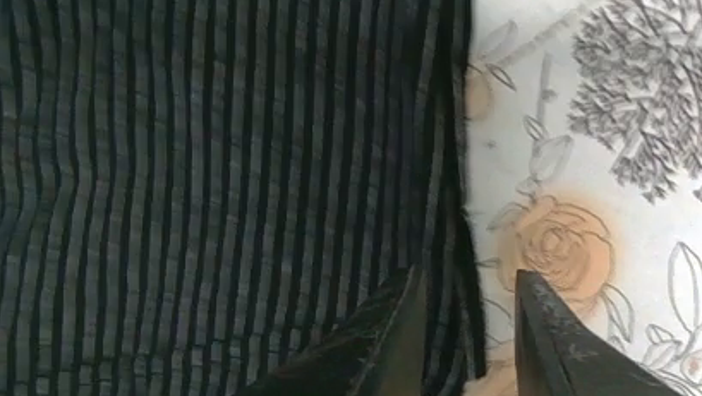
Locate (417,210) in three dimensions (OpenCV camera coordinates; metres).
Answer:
(0.016, 0.003, 0.171)

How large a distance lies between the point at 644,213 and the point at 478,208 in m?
0.04

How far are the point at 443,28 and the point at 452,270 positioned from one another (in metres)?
0.06

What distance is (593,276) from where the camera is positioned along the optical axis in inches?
6.38

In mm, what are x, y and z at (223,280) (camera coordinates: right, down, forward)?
(-30, 20, 187)

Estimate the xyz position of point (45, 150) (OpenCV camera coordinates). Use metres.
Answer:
(-0.074, -0.012, 0.198)

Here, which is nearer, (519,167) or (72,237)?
(519,167)

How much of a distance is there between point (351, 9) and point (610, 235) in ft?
0.25

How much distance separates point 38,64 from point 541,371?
0.15 meters

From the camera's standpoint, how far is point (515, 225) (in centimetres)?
16.6

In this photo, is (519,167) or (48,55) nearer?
(519,167)

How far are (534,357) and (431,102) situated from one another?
8.2cm

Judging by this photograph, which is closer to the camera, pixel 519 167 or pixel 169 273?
pixel 519 167

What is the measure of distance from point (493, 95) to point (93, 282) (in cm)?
10.9

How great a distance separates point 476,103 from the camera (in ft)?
0.54

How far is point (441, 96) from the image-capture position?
0.17 metres

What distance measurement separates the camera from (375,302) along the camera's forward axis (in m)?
0.12

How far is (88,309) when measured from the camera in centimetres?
19.7

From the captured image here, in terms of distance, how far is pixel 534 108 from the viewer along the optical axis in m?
0.16

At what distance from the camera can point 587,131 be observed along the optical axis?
0.16 metres

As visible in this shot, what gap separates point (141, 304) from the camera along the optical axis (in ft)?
0.64
